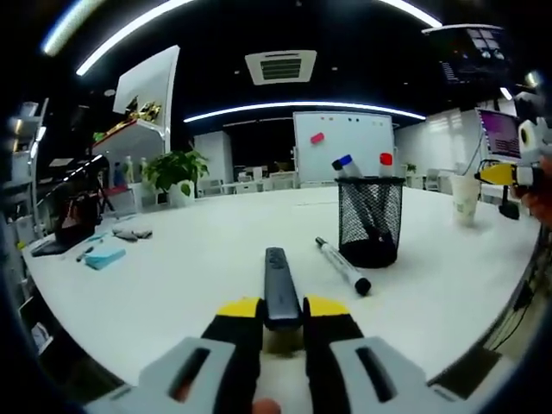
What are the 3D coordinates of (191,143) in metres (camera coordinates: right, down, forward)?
(-3.173, -2.315, 5.477)

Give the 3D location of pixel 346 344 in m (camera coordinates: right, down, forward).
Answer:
(0.023, 0.050, 0.050)

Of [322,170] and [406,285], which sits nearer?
[406,285]

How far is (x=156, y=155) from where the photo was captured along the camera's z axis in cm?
100.0

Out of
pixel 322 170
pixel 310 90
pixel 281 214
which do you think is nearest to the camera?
pixel 281 214

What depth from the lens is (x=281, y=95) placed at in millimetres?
3504

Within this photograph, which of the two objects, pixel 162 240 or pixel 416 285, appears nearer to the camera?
pixel 416 285

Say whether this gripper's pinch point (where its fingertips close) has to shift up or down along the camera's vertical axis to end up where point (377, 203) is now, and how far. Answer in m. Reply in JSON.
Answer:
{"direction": "up", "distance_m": 0.057}

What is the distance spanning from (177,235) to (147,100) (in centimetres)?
133.6

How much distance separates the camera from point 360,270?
0.178 m

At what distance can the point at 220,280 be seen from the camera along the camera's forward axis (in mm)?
183

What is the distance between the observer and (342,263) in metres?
0.176

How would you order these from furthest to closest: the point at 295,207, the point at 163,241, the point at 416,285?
the point at 295,207 → the point at 163,241 → the point at 416,285

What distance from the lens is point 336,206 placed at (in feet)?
1.759

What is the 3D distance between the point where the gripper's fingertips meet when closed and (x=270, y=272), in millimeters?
32

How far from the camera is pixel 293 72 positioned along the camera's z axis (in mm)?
2241

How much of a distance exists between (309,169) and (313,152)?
0.477ft

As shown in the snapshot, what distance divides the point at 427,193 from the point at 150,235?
3.478ft

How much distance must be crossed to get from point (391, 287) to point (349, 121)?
4.952 ft

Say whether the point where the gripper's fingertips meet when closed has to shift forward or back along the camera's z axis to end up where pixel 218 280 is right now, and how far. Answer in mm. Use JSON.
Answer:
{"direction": "forward", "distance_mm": 59}

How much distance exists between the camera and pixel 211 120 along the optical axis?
489.0cm

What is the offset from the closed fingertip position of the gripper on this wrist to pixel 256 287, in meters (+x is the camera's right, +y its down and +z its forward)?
(-0.024, 0.028, 0.045)

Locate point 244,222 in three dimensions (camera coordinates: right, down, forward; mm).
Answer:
(-94, 30, 440)

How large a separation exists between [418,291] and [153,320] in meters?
0.241

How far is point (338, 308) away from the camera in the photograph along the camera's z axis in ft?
0.260

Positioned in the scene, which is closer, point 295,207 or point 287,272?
point 287,272

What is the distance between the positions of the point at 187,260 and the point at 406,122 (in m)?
6.957
